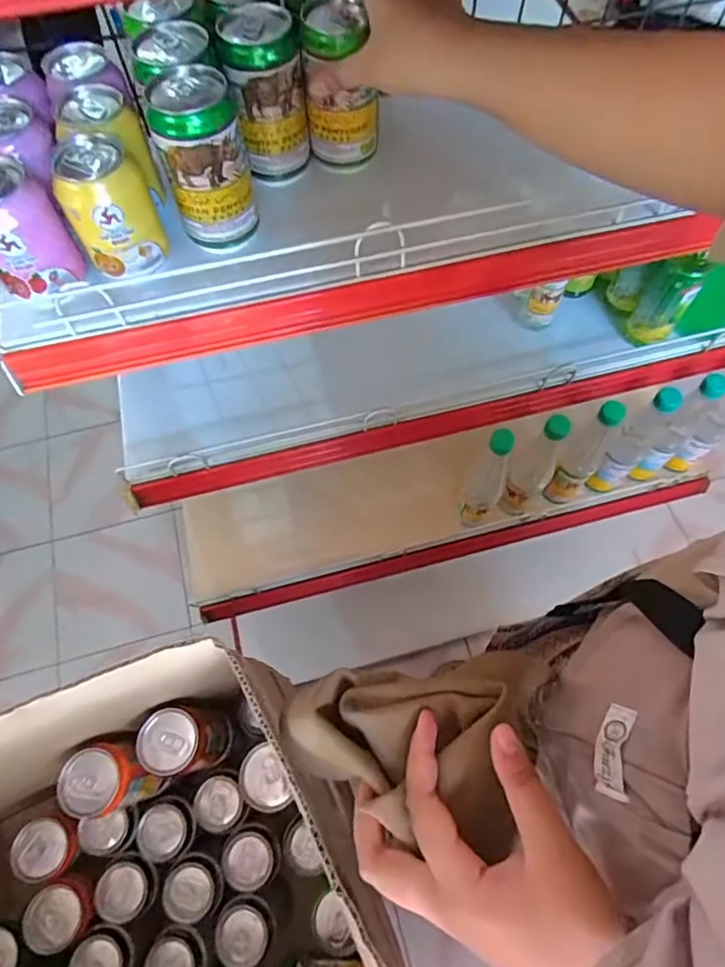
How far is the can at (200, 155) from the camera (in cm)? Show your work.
Endpoints: (179, 65), (225, 246)
Real size ≈ 14.8 cm
Apparent size = √((225 − 179)² + (246 − 65)²) = 187 px
Focal length ≈ 540 px
Depth = focal length × real size ÷ apparent size = 540 × 14.8 ÷ 187 = 42.7 cm
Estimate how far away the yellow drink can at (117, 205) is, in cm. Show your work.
Endpoints: (75, 134), (144, 272)
Real size ≈ 11.9 cm
Apparent size = √((144 − 75)² + (272 − 134)²) = 154 px
Depth = focal length × real size ÷ apparent size = 540 × 11.9 ÷ 154 = 41.7 cm
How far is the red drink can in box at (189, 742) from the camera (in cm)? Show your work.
Endpoints: (135, 740), (231, 740)
Real size ≈ 10.3 cm
Apparent size = 231 − 135 = 96 px
Depth = focal length × real size ÷ apparent size = 540 × 10.3 ÷ 96 = 57.9 cm
